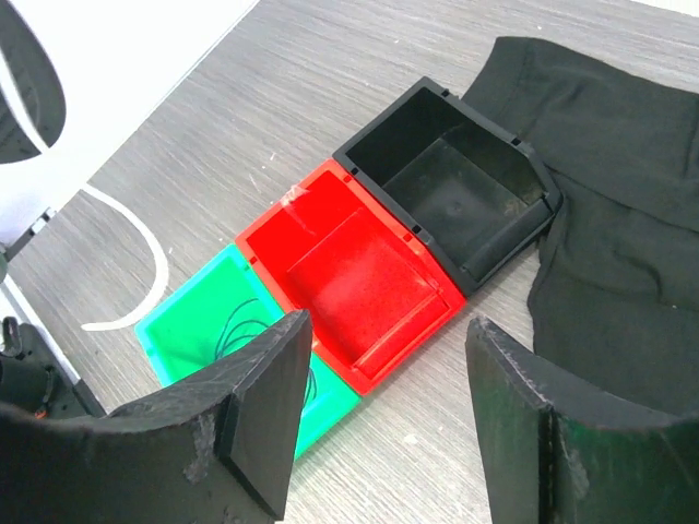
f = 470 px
Q1. Against the black cloth at pixel x=696, y=302, is the black bin at pixel x=454, y=175 positioned right or left in this shot?
A1. Left

Q2. To get the black cloth at pixel x=696, y=302 over to the red plastic bin at pixel x=342, y=264, would it have to go right or left in the image?
A2. Left

Q3. In image coordinates, must the black bin at pixel x=454, y=175 move up or down to reach the black cloth at pixel x=696, y=302?
A3. Down

Q4. In the photo, compared with the red plastic bin at pixel x=342, y=264, is the black bin at pixel x=454, y=175 down or up?
A4. Up

